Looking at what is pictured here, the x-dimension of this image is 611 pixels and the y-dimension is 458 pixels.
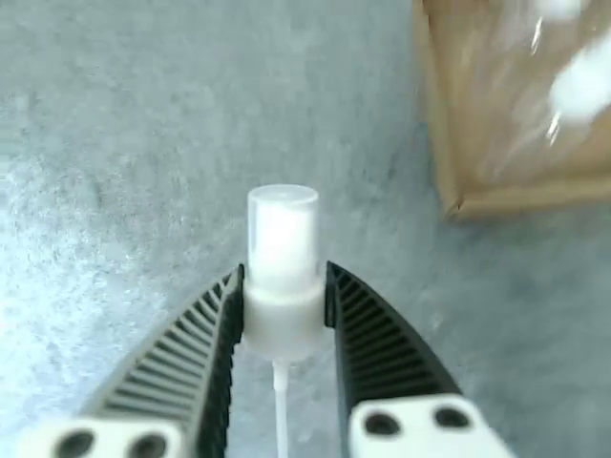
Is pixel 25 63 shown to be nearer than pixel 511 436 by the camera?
No

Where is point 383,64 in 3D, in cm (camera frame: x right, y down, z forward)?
(6.3, -13.3, 34.2)

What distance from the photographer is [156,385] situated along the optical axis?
0.283 ft

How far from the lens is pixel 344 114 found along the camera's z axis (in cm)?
34.0

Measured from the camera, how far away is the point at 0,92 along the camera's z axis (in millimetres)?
403

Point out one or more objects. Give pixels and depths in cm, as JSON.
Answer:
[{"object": "thin dip tube", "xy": [281, 411], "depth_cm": 29.8}]

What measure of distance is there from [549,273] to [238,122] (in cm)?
25.6

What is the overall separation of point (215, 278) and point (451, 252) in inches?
6.89

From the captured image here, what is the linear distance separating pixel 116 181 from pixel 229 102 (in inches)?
4.56

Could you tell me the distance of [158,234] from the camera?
34.6 centimetres

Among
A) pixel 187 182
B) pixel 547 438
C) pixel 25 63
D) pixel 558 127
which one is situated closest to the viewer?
pixel 547 438

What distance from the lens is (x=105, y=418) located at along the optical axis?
7.7 centimetres

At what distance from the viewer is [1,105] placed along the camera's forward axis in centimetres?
40.0

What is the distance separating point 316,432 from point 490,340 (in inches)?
5.19

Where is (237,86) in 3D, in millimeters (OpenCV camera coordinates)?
(-56, -121, 360)

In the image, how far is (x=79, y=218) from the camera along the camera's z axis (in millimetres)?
362

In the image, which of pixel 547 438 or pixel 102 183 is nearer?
pixel 547 438

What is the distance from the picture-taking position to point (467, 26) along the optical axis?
0.323 meters
